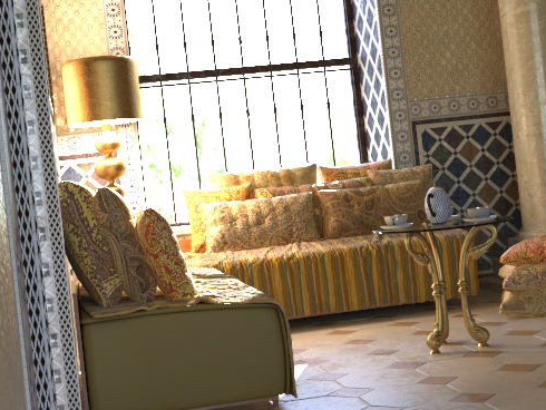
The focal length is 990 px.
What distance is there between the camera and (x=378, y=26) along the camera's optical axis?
11.1 meters

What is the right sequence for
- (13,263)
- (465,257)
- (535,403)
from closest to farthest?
(13,263)
(535,403)
(465,257)

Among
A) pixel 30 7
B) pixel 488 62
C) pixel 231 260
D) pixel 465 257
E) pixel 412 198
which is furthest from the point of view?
pixel 488 62

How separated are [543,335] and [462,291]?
2.58ft

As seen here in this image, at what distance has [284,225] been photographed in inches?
393

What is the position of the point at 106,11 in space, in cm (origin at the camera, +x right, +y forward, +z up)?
(-178, 1041, 206)

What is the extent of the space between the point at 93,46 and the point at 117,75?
1.22 m

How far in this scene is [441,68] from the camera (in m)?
11.2

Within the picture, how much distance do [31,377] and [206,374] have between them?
4.15m

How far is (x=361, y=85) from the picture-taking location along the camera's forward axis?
1192cm

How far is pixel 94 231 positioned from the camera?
6112mm

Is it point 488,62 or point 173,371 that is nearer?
point 173,371

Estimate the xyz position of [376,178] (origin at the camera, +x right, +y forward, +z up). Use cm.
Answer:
(110, 1058, 28)

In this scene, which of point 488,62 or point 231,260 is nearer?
point 231,260

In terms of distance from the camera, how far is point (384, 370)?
721cm

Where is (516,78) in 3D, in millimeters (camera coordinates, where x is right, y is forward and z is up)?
(2578, 10528, 1343)

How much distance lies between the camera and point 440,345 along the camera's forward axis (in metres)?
7.66

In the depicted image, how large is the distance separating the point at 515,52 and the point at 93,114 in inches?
177

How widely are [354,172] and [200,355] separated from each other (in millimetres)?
5148

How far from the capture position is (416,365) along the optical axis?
286 inches

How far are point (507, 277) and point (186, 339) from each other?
13.1ft

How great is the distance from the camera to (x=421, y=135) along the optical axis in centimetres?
1112

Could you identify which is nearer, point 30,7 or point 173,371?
point 30,7
